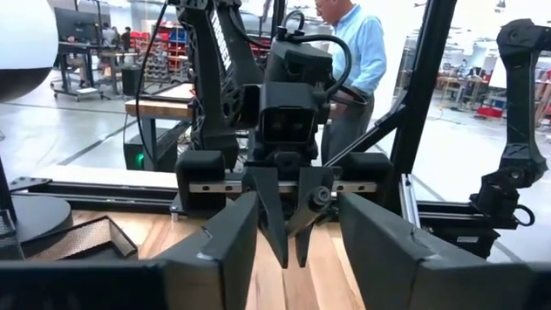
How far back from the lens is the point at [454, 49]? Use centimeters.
459.8 cm.

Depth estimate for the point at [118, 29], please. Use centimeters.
I'd say 492.7 cm.

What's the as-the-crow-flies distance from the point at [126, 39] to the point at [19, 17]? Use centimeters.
Around 546.8 cm.

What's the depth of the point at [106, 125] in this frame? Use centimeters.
It's about 372.5 cm away.

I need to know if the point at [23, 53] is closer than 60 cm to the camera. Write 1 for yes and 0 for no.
1

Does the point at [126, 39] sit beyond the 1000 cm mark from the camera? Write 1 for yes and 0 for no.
0

